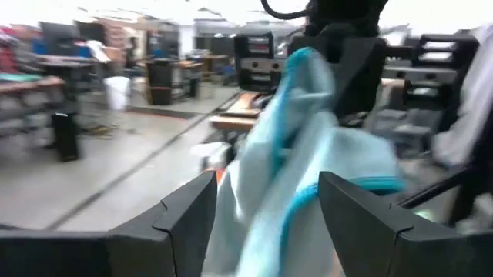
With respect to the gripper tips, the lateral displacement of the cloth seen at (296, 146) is 2 centimeters to the right.
